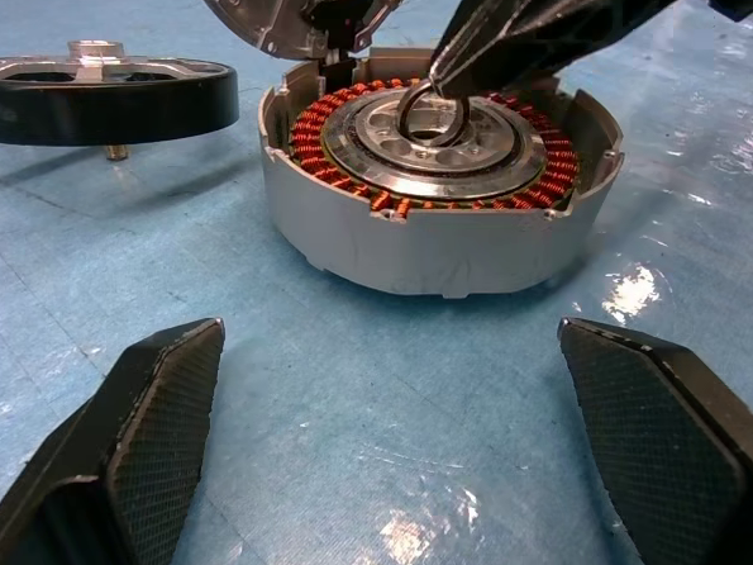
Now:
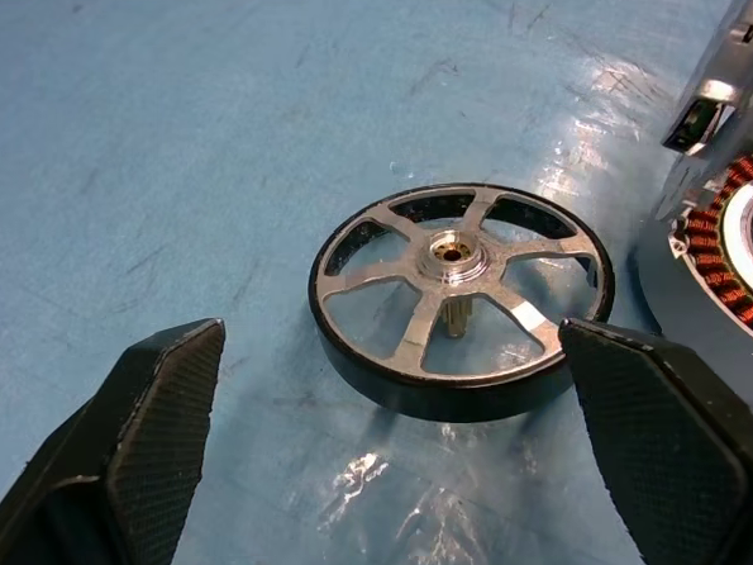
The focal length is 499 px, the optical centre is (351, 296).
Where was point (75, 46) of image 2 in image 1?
out of view
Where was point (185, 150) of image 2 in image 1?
[40, 24]
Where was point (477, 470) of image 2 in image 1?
[16, 226]
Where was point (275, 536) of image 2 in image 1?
out of view
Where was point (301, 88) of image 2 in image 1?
[164, 19]
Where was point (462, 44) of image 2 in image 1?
hidden
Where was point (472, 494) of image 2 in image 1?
out of view
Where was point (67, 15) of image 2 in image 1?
out of view
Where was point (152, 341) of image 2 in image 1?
on the gripper
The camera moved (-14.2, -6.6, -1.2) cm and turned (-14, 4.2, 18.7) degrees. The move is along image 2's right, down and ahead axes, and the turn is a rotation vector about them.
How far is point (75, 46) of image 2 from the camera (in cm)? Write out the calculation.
Match in image 1: out of view, so can't triangulate
Estimated depth: about 24.8 cm
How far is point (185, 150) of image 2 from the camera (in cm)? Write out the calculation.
Match in image 1: (40, 24)
Lens distortion: too large to triangulate
Estimated depth: about 20.4 cm
